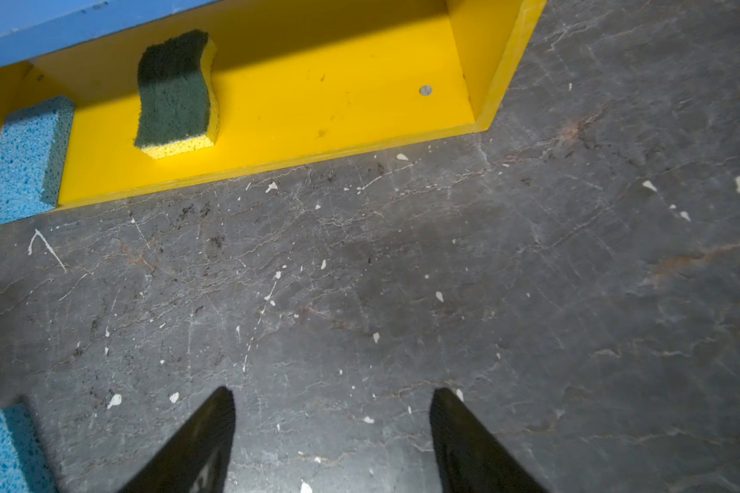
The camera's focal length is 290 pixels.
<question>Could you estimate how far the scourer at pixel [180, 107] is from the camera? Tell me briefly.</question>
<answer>0.251 metres, roughly.</answer>
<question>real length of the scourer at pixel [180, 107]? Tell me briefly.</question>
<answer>0.111 metres or so.</answer>
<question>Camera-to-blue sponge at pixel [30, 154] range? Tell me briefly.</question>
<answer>I'd estimate 0.290 metres.</answer>
